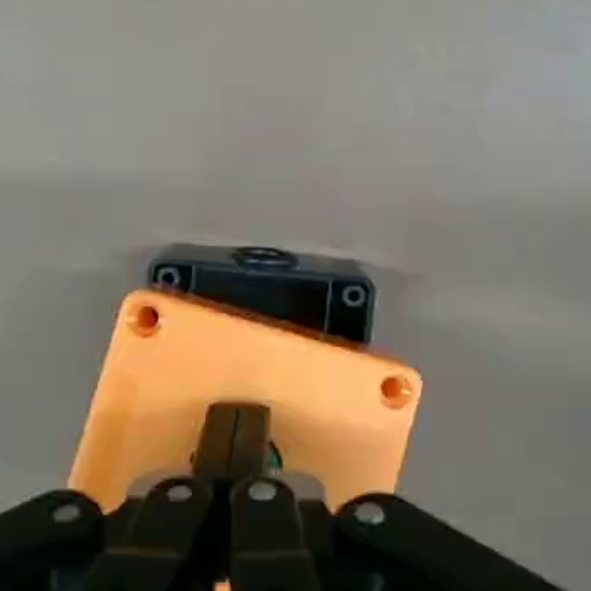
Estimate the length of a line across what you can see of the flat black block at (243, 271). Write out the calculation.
Real span ≈ 6.7 cm
Opposite edges: (163, 250), (373, 307)
Span in the image = √((373 − 163)² + (307 − 250)²) = 218 px
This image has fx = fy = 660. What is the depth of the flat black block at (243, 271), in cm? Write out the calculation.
Distance = focal length × real span / span in the image = 660 × 6.7 / 218 = 20.3 cm
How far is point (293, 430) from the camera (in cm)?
16.2
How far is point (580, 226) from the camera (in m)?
0.23
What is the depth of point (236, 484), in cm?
11.9
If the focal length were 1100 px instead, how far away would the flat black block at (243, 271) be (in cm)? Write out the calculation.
Distance = focal length × real span / span in the image = 1100 × 6.7 / 218 = 33.8 cm
